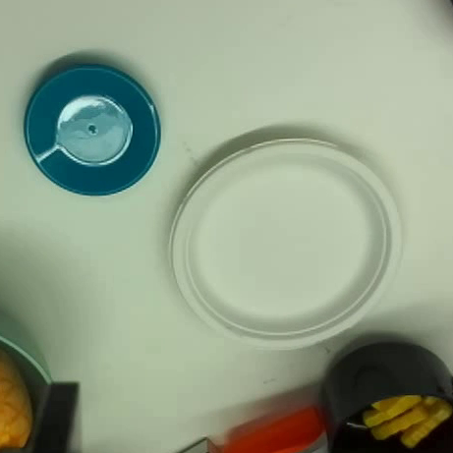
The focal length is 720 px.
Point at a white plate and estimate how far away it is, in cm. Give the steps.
Location: (284, 244)
Endpoints: (178, 283), (394, 204)
Apparent span = √((394 - 178)² + (283 - 204)²) = 230 px
Physical span ≈ 17.1 cm
Distance = focal length · physical span / apparent span = 720 · 17.1 / 230 = 53.5 cm
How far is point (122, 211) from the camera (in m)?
0.561
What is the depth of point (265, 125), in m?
0.520
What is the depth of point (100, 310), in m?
0.607
